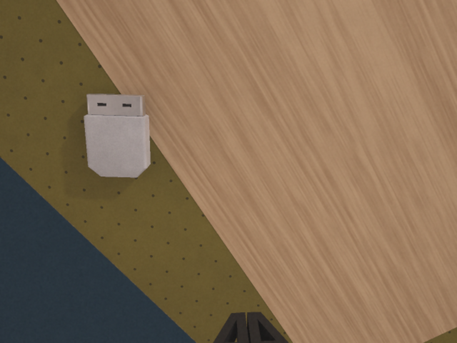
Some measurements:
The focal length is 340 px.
Give the two-axis move, ignoring depth, that centers the gripper on the plug.
A: 6.4 cm to the right; 5.4 cm up B: 6.4 cm to the left; 5.4 cm down C: 6.4 cm to the left; 5.4 cm up D: 6.4 cm to the right; 5.4 cm down
=> C
how much left or right till im lined up with the point at 186,171
A: 2.8 cm to the left B: 2.8 cm to the right
=> A
Check whether the end effector's approach axis comes within 4 cm of the point at 303,53.
A: Yes B: No
=> B
